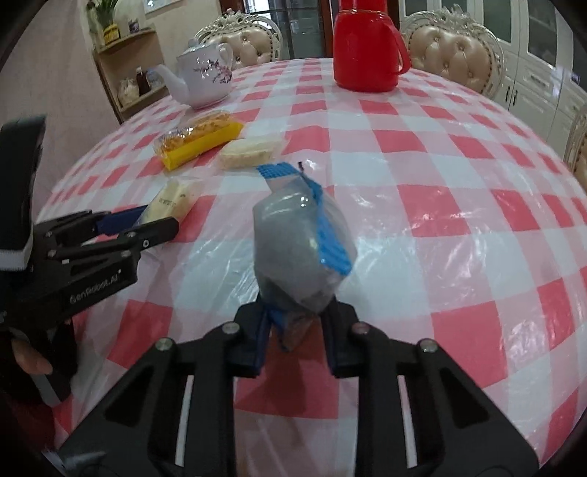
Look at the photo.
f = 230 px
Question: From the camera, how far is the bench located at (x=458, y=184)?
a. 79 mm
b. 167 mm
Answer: b.

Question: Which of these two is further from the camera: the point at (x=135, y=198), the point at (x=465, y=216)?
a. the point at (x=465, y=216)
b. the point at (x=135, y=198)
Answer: b.

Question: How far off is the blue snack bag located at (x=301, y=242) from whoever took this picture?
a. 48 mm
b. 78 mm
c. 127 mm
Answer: b.

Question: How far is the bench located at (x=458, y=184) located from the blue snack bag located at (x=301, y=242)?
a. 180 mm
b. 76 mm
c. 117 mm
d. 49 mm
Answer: a.

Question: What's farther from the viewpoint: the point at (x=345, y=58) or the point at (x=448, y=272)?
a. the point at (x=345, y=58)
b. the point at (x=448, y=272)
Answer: a.

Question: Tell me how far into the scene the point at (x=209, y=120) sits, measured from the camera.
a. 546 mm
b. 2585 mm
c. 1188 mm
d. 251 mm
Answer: d.

